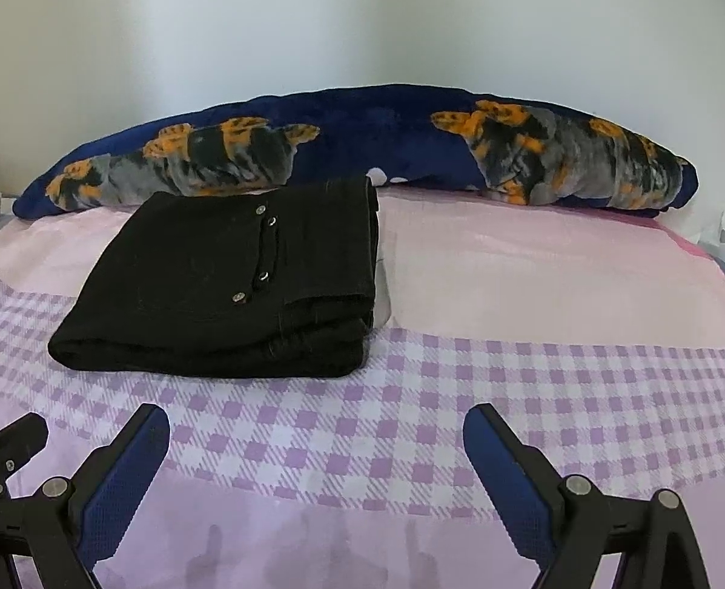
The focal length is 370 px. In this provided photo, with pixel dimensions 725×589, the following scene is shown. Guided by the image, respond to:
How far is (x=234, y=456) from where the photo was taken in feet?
0.64

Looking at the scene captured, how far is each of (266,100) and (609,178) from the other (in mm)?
471

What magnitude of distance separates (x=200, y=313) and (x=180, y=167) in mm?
276

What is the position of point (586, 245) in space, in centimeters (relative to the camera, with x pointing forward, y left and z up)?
(39.4, -27.5, 6.0)

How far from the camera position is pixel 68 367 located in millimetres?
229

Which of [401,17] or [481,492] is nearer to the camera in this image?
[481,492]

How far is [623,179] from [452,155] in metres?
0.26

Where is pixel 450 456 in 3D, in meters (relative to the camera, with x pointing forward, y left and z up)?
(0.201, -0.054, -0.094)

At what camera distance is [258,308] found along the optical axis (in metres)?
0.24

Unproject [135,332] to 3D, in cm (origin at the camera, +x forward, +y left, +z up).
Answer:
(22.8, 15.9, -2.7)

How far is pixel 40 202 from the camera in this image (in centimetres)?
42.2

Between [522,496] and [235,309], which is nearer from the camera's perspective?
[522,496]

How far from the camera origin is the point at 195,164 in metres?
0.42

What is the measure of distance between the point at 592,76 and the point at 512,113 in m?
0.23

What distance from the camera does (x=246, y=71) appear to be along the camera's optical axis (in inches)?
18.90

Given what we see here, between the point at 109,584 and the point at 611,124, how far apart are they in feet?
2.28

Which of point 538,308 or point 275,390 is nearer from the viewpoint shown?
point 275,390

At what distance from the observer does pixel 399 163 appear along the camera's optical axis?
42.1 centimetres

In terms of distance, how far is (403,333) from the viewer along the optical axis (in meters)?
0.28

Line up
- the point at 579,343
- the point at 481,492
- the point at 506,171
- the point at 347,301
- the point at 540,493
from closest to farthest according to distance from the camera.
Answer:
1. the point at 540,493
2. the point at 481,492
3. the point at 347,301
4. the point at 579,343
5. the point at 506,171

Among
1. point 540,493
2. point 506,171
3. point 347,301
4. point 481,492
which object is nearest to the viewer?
point 540,493

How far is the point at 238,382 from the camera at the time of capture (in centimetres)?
23.6

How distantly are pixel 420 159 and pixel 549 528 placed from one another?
16.25 inches
